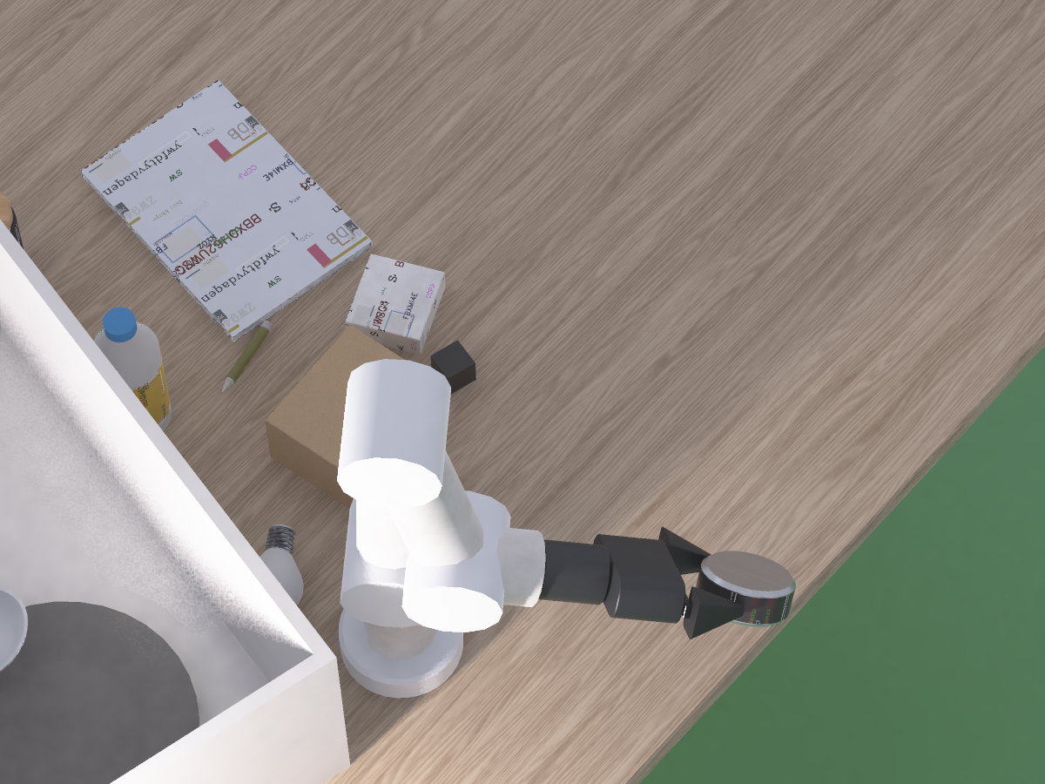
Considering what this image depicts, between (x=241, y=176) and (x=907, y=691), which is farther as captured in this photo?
(x=907, y=691)

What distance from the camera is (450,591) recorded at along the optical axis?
3.17 metres

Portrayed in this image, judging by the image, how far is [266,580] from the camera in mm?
3218

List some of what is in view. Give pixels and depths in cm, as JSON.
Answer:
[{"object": "pen", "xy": [247, 354], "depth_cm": 357.6}, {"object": "book", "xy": [226, 210], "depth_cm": 365.9}]

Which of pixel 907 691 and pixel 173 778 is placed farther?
pixel 907 691

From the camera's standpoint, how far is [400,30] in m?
3.78

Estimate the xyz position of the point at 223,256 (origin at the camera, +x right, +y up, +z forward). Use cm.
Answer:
(-29.0, 13.1, 363.2)

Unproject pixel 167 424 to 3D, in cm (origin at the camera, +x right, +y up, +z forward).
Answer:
(-33.6, -3.1, 354.8)

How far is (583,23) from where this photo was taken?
3.78 m

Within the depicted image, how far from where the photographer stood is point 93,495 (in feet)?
11.52

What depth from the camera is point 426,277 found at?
359.6 centimetres

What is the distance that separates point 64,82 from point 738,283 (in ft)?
2.33

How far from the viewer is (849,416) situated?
3.54m

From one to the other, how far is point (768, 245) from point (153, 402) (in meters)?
0.62

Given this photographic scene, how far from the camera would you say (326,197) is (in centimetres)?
366.5

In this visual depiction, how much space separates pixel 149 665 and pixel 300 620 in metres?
0.26

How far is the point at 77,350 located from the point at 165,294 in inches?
10.98

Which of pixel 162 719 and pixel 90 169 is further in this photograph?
pixel 90 169
